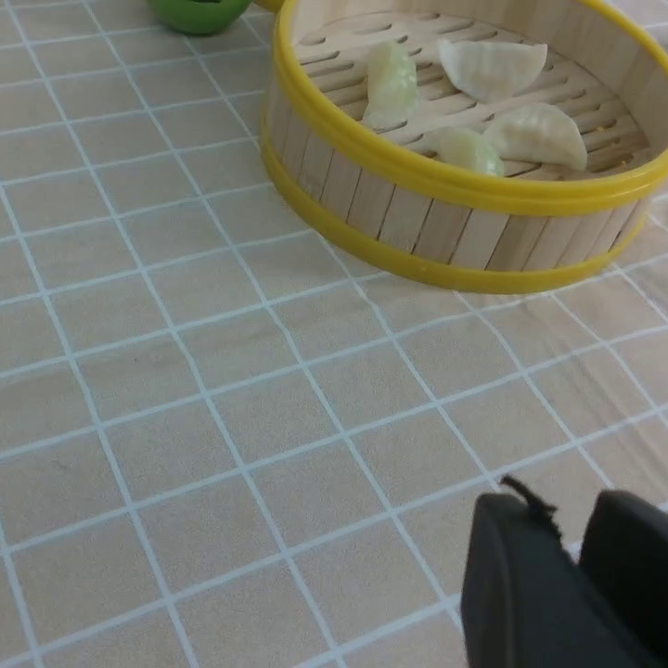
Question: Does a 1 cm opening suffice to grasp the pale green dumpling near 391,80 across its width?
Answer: nope

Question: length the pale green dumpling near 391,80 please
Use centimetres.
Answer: 4.6 cm

